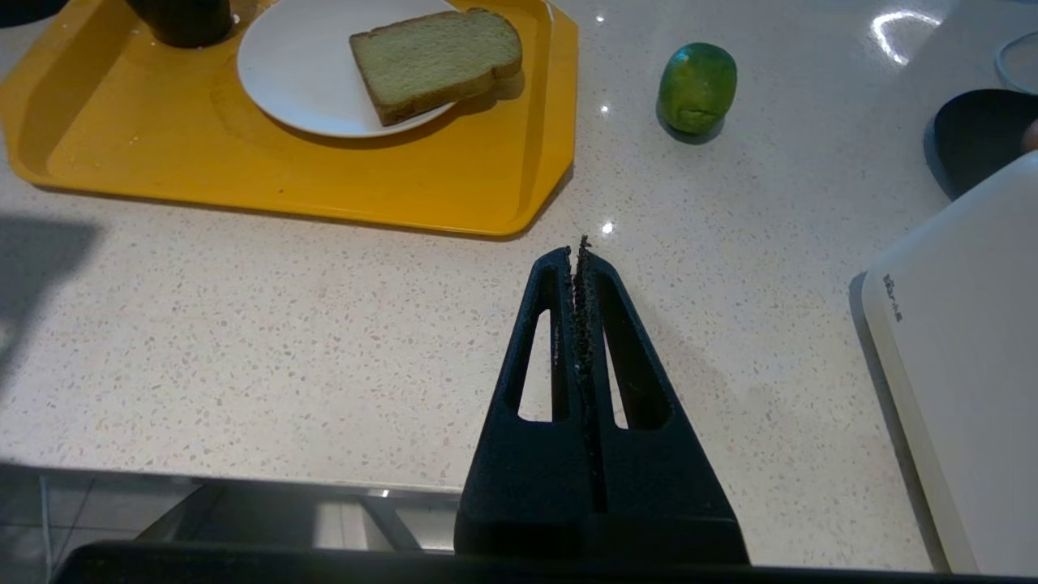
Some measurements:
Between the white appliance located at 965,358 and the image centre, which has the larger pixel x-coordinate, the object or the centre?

the object

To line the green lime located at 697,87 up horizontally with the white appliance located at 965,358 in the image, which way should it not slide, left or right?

left

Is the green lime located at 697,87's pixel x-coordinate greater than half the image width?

yes

